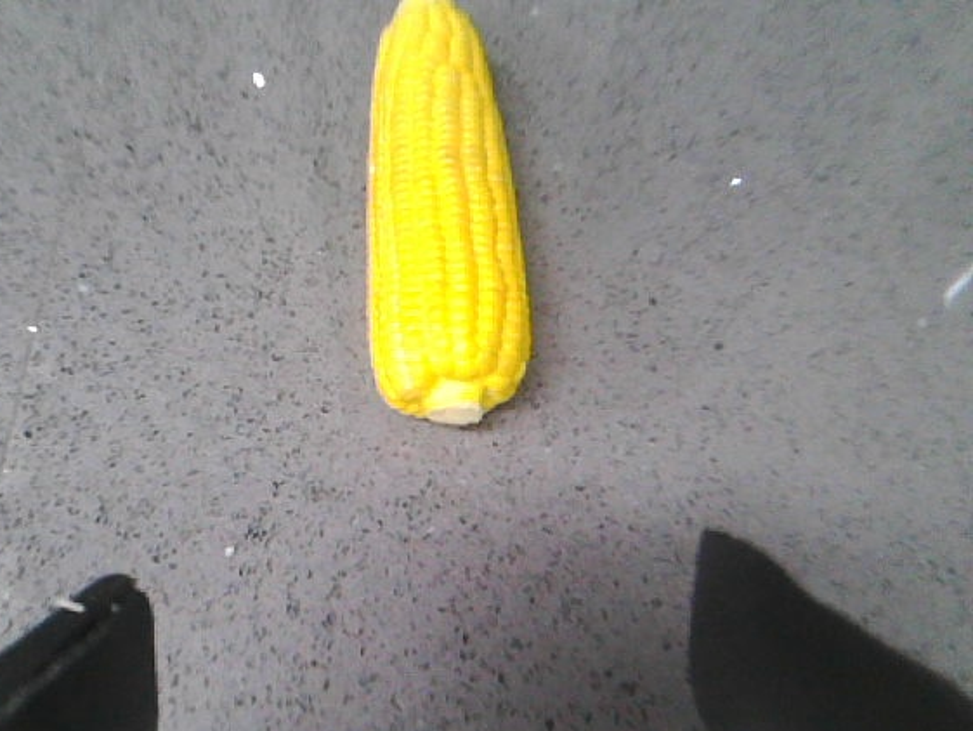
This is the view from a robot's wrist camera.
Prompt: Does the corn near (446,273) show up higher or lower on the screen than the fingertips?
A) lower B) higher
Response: B

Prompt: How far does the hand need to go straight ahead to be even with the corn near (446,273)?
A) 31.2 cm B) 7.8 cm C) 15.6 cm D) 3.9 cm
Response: C

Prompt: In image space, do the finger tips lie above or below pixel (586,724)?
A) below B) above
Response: B

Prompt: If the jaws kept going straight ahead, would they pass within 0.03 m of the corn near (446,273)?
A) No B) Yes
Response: B

